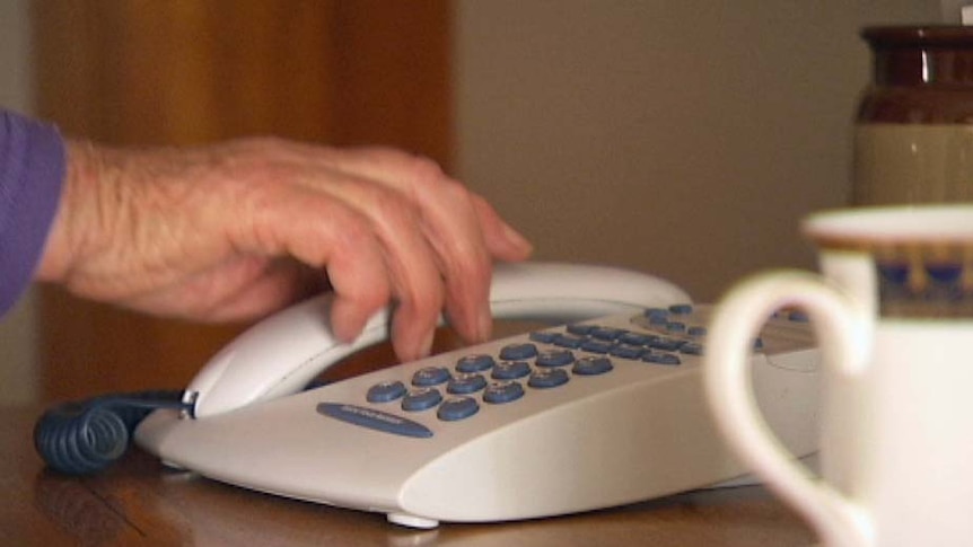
Input: is the telephone handset seen at 317,347 further away than 100 cm from cam
Format: JSON
Output: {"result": false}
Input: Is the camera more than 30 cm away from the telephone keypad seen at 545,364? Format: JSON
Output: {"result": true}
Input: For this image, is the white telephone seen at 485,409 less than 200 cm away from the camera? Format: JSON
Output: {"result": true}
Input: The spot at 963,342 vs the coiled phone cord seen at 96,429: is the first one nearer the camera? Format: JSON
Output: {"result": true}
